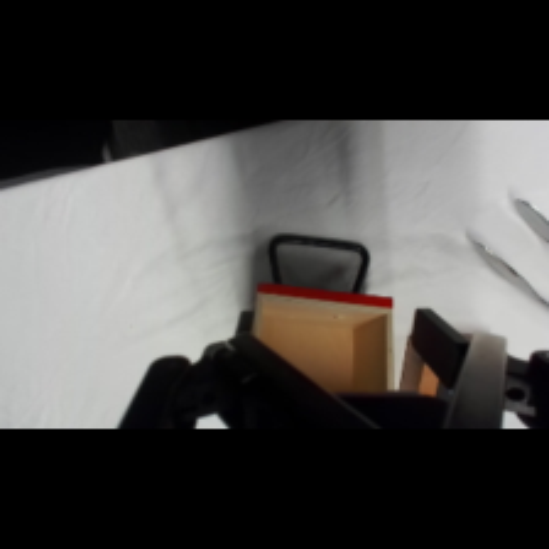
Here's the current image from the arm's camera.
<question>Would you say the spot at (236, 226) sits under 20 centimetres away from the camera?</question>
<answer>no</answer>
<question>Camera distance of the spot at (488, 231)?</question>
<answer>Looks like 30 centimetres.</answer>
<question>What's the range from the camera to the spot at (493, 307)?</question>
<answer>Close to 33 centimetres.</answer>
